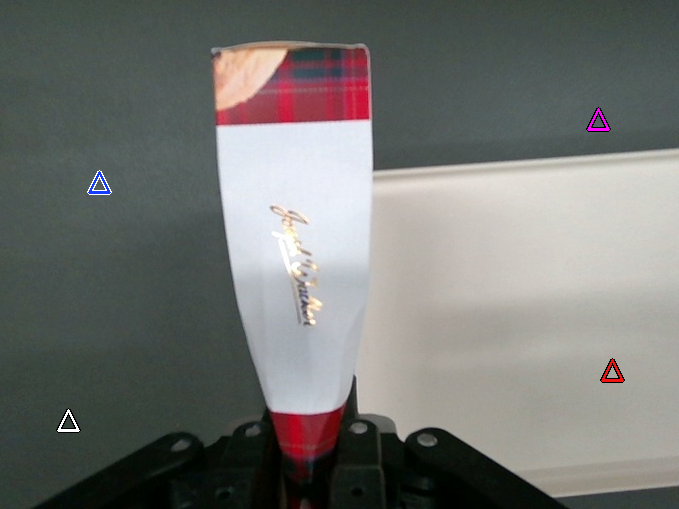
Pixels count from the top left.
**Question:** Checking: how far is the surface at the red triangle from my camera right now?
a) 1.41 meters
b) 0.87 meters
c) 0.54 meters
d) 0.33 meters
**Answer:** d)

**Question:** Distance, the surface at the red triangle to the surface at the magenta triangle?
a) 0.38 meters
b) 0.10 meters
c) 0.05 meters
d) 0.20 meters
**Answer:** d)

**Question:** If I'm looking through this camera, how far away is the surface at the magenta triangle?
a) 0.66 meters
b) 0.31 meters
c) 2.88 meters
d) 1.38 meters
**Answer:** b)

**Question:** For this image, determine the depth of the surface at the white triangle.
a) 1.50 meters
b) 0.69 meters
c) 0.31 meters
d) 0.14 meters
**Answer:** c)

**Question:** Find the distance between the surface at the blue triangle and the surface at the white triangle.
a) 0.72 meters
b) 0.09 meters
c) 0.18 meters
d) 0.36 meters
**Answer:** c)

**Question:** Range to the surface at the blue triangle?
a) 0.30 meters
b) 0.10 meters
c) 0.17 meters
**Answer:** a)

